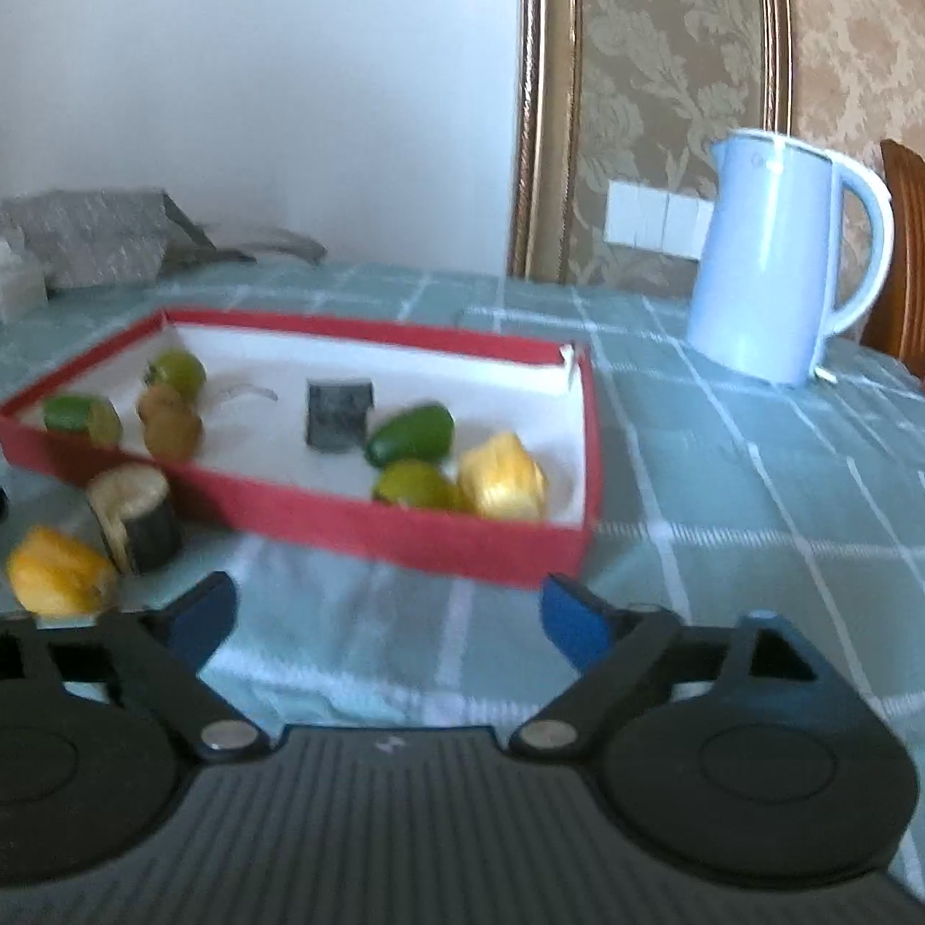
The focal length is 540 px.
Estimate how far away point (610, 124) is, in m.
0.60
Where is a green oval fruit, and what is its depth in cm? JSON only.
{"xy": [423, 430], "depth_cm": 25.6}
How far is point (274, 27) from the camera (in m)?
0.67
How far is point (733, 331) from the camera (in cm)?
42.7
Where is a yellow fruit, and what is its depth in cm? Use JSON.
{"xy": [59, 575], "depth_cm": 16.9}
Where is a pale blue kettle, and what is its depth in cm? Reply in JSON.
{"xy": [762, 315], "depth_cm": 40.2}
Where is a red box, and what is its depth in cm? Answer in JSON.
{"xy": [503, 552], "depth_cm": 19.0}
